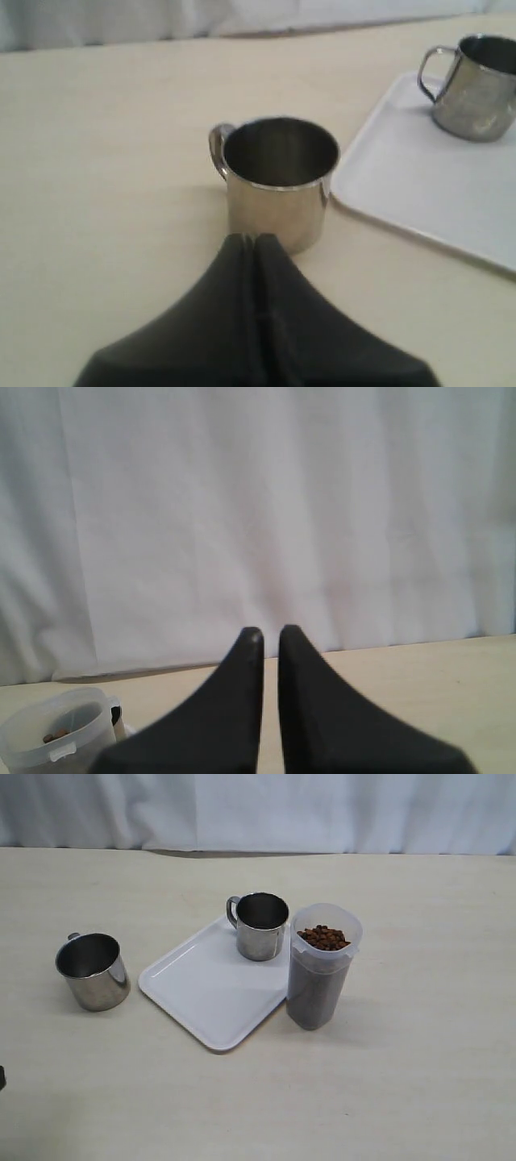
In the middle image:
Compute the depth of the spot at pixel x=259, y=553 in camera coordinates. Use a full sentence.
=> The spot at pixel x=259, y=553 is at a depth of 67.6 cm.
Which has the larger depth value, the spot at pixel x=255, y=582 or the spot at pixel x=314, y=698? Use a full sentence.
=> For the spot at pixel x=255, y=582 versus the spot at pixel x=314, y=698, the deeper object is the spot at pixel x=255, y=582.
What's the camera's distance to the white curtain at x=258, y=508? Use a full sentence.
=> Relative to the camera, the white curtain at x=258, y=508 sits at a depth of 65.6 cm.
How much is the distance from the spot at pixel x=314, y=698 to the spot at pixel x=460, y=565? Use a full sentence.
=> From the spot at pixel x=314, y=698 to the spot at pixel x=460, y=565 it is 68.0 cm.
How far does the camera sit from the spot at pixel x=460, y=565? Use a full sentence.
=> The camera is separated from the spot at pixel x=460, y=565 by 67.1 cm.
